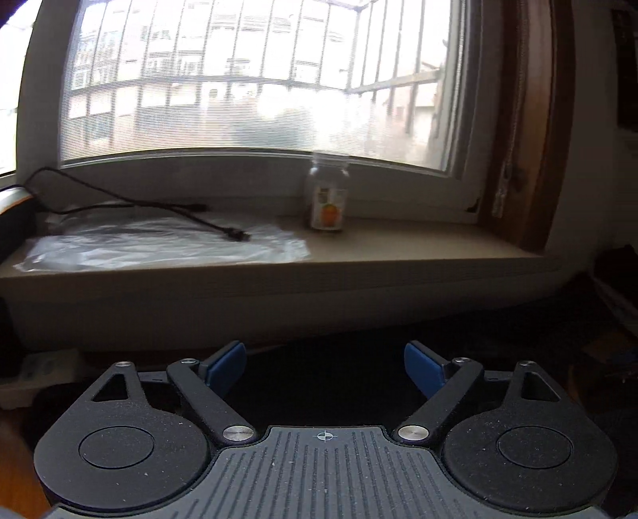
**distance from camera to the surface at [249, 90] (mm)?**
The surface at [249, 90] sits about 304 millimetres away.

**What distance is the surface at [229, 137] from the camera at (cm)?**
The camera is 32.0 centimetres from the surface at [229, 137].

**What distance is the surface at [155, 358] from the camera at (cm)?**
Around 25.3 centimetres.

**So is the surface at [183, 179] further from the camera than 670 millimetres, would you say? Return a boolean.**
False

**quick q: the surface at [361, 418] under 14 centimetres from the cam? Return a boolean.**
False

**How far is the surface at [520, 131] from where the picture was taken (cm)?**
Around 36.4 centimetres.

